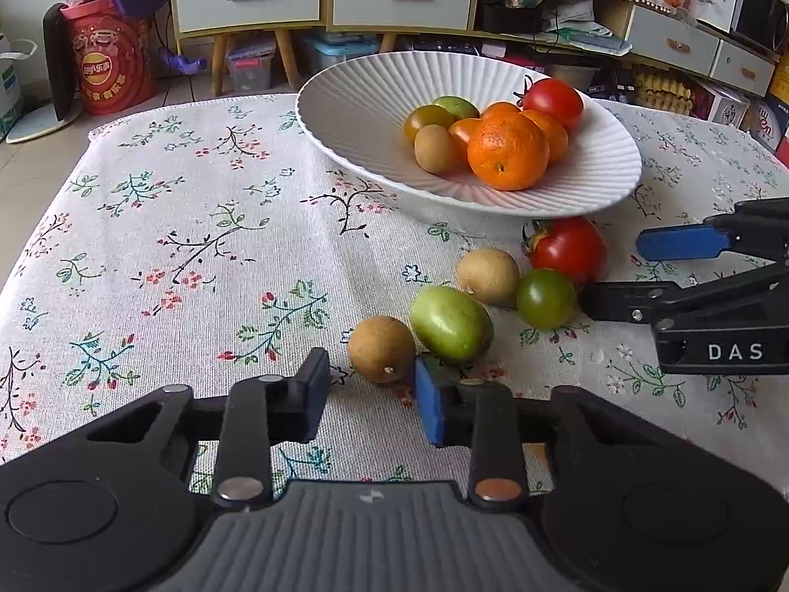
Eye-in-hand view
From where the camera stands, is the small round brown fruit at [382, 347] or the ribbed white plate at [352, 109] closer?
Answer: small round brown fruit
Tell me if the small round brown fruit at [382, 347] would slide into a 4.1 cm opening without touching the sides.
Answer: yep
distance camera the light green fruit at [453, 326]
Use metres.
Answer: 0.154
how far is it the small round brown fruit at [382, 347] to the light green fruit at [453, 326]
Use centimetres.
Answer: 2.8
